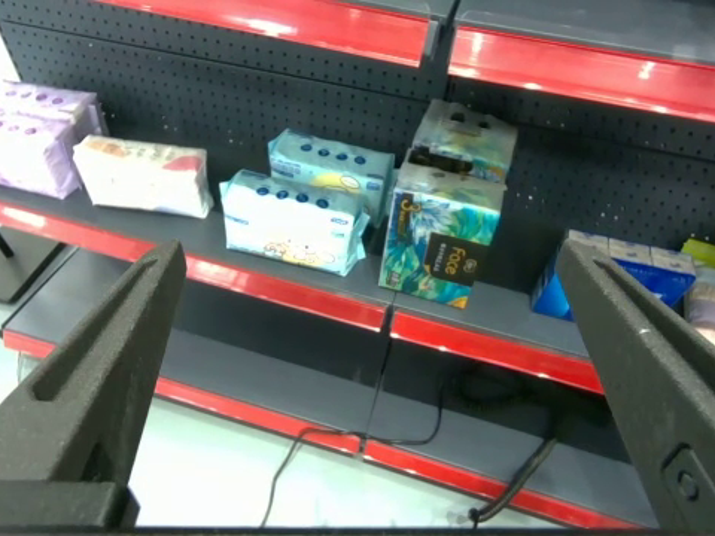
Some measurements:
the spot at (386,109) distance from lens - 0.79 meters
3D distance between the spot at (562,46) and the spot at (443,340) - 0.42 meters
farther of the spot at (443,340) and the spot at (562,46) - the spot at (443,340)
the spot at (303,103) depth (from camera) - 0.82 meters
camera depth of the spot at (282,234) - 0.71 meters
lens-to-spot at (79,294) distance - 1.14 meters
